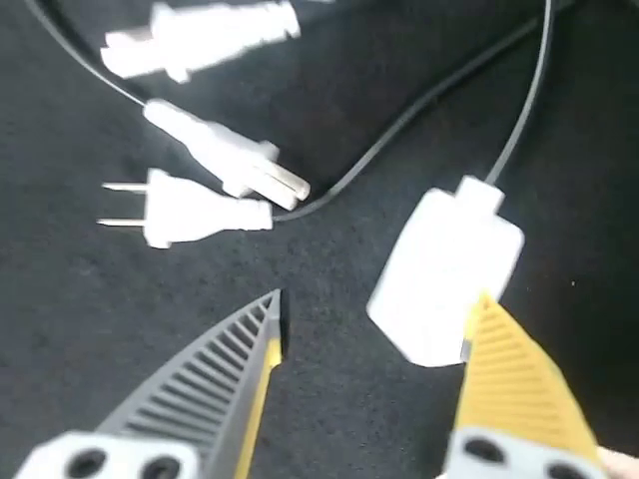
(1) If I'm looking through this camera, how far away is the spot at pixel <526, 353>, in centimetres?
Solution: about 10.1 centimeters
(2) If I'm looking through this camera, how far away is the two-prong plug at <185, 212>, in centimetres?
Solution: about 14.9 centimeters
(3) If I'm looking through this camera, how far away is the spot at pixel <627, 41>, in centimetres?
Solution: about 13.2 centimeters
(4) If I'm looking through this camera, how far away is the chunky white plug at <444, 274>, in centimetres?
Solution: about 13.5 centimeters
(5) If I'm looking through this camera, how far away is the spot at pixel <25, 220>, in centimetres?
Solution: about 16.5 centimeters
